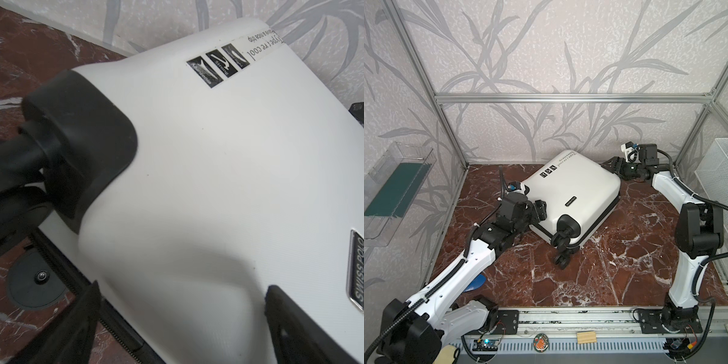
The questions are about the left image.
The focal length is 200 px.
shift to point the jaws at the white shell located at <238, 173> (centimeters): right: 3.7, up: 3.4
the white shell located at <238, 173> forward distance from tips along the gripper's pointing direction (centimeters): 5.6
